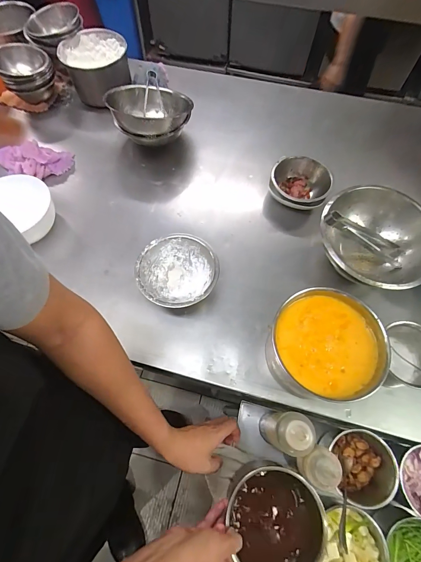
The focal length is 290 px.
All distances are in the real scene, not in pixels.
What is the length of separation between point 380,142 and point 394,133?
0.166ft

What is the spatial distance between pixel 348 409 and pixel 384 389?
0.326 feet

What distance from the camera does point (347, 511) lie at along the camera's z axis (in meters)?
0.50

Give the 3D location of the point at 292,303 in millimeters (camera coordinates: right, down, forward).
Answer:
(154, 42, 545)

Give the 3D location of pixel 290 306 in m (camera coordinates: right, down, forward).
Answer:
(0.149, 0.048, 0.543)

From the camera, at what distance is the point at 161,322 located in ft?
2.07

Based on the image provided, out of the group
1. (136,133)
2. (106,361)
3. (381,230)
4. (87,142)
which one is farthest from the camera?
(87,142)

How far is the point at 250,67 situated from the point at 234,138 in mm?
1387

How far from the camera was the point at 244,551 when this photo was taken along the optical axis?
0.47m

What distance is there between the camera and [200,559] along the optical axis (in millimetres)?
372

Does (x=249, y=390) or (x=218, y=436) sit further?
(x=249, y=390)

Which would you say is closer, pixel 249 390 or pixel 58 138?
pixel 249 390

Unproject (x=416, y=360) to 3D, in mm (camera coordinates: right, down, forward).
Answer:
(413, 159, 580)

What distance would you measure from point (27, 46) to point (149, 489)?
1.65 m

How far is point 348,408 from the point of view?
1.839 ft

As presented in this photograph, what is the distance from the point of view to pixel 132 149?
0.84 m

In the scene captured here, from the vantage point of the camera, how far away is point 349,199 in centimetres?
65.6

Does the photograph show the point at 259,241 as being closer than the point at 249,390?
No

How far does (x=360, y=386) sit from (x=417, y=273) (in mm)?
266

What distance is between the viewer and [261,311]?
0.64 meters

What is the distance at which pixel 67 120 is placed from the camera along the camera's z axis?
0.93 m

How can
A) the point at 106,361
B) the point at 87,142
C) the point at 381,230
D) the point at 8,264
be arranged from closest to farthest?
1. the point at 8,264
2. the point at 106,361
3. the point at 381,230
4. the point at 87,142

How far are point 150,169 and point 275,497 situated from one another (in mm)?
820
